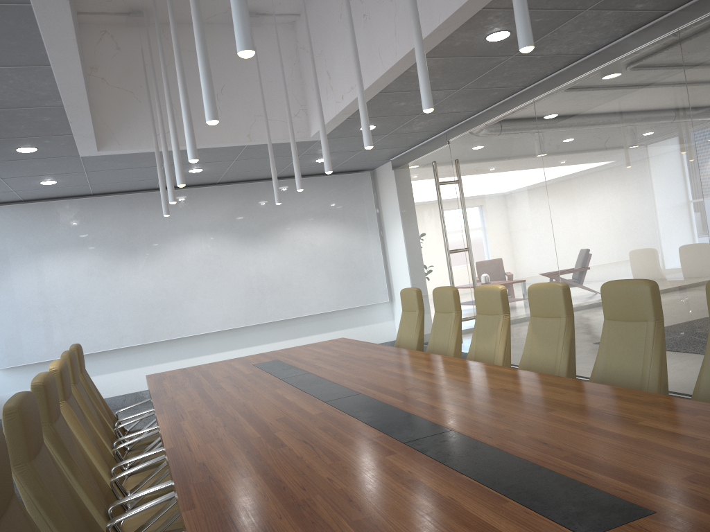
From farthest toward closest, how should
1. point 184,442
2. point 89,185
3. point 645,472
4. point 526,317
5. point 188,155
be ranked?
point 89,185 → point 526,317 → point 188,155 → point 184,442 → point 645,472

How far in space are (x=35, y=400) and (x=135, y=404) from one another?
11.3 ft

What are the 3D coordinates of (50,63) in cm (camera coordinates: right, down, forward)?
(-217, -144, 438)

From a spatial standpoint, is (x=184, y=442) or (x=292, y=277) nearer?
(x=184, y=442)

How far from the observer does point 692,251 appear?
5448 mm

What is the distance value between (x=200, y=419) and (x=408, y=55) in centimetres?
347

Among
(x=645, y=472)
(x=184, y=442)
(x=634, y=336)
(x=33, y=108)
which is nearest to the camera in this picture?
(x=645, y=472)

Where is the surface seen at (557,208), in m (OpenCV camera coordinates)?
(2.31, -0.66, 7.01)

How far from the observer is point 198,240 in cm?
1043

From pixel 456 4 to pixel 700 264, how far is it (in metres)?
3.11

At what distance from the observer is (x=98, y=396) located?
5.77 m

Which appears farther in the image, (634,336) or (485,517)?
(634,336)

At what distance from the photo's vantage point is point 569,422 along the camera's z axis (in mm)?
2804

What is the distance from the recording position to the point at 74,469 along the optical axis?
3.27 metres

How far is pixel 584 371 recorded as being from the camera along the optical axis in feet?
22.9

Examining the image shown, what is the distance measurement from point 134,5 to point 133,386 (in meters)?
6.01

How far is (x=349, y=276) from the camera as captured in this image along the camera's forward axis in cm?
1134

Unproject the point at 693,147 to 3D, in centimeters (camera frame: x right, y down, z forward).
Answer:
(292, -102, 529)

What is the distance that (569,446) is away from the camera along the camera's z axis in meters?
2.49

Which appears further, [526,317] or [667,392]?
[526,317]

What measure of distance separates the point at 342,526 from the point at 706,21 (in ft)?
16.6

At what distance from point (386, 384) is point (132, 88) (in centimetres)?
510

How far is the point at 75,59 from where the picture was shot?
437 centimetres
